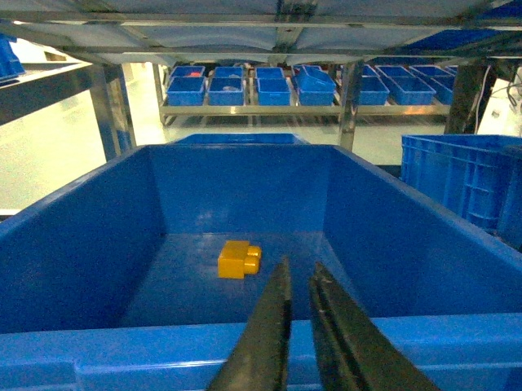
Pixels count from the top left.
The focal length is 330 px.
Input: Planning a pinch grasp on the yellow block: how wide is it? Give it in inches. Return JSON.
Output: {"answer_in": 2.5}
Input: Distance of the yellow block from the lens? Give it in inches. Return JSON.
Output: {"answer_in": 18.8}
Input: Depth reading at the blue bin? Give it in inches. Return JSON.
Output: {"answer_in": 5.2}
